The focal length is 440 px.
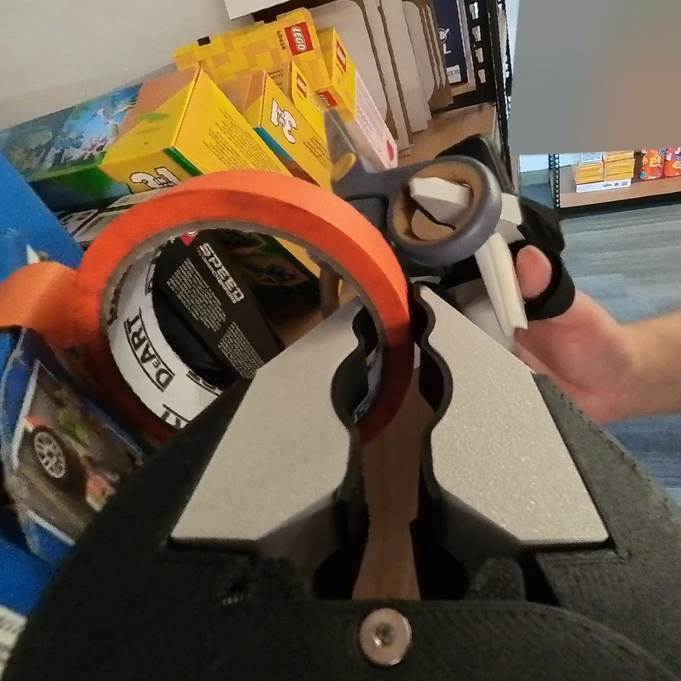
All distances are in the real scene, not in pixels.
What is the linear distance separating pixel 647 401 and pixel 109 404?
0.277 metres

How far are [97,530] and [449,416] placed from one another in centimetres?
6.0

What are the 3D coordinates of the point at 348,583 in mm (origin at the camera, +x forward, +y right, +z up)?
(195, 5, -107)

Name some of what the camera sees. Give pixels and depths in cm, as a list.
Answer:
- orange tape roll (239, 206): 10.8 cm

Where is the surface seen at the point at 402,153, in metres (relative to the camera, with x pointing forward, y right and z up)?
(0.640, 0.095, 0.280)

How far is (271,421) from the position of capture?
0.087 metres

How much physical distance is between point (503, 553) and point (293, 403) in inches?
1.88

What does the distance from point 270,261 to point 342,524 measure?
297mm

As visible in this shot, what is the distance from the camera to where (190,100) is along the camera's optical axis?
25.3cm

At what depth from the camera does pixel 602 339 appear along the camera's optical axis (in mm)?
220

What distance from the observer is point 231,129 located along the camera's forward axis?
0.281 metres

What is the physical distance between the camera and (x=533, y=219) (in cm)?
18.7

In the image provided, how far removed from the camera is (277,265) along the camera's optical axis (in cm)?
35.5

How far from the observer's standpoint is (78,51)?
416 mm

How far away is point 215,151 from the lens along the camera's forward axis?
0.874 feet

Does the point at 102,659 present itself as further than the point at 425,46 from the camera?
No
